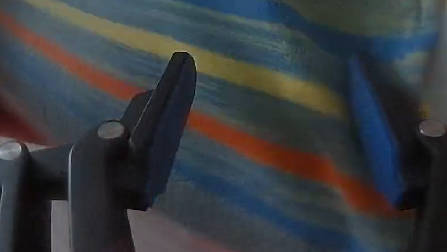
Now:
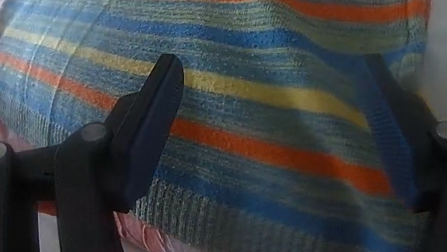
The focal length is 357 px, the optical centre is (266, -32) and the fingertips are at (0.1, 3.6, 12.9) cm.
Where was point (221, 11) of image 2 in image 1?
out of view
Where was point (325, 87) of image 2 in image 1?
[314, 75]
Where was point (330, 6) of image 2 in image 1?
out of view
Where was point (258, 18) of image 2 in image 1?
out of view
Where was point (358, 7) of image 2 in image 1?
out of view
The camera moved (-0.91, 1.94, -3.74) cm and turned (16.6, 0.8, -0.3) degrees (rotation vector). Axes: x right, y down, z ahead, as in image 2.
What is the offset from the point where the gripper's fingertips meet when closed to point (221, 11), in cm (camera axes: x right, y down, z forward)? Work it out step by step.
In image 1: out of view, so can't triangulate
Estimated depth ~ 17.9 cm
Right of the camera = (x - centre x) * depth / focal length = (221 - 266) * 17.9 / 357 = -2.3 cm
Down from the camera = (y - centre y) * depth / focal length = (11 - (-32)) * 17.9 / 357 = 2.2 cm
From the fingertips = (right, down, depth) - fingertips = (-2.3, 2.2, 17.9) - (0.1, 3.6, 12.9) = (-2.4, -1.4, 5.0) cm
Would the fingertips close on that exact spot? no
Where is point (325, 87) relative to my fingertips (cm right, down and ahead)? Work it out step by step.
In image 1: (314, 75)
Lens distortion: small
Corrected for the turn = (314, 75) rotated by (-16.6, -0.8, 0.3) degrees = (315, 202)
Disparity in y = 202 - 87 = 115 px
Pixels from centre = 202 - (-32) = 234 px
Depth = (focal length * move down - pixels from centre * move ahead) / disparity = (357 * 1.94 - 234 * (-3.74)) / 115 = (692.58 - (-875.16)) / 115 = 1567.74 / 115 = 13.6 cm
Right of the camera ~ 2.4 cm
Down from the camera ~ 4.8 cm
From the fingertips = (right, down, depth) - fingertips = (2.4, 4.8, 13.6) - (0.1, 3.6, 12.9) = (2.3, 1.2, 0.7) cm
Would the fingertips close on that exact spot? maybe
